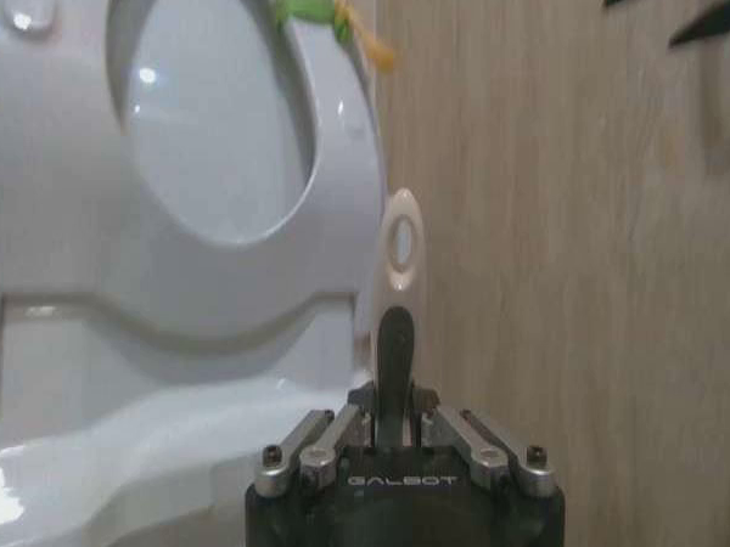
<question>For the log: distance between pixel [290, 82] and pixel [116, 333]? I need it in cm. Roughly is fine.</question>
<answer>Straight line: 30 cm.</answer>
<question>How far does the camera sit from pixel [565, 432]? I need it in cm. Roughly is fine.</question>
<answer>61 cm, roughly.</answer>
<question>Of the two, pixel [116, 333] and pixel [290, 82], which one is farther back?</question>
<answer>Pixel [290, 82] is the farther one.</answer>
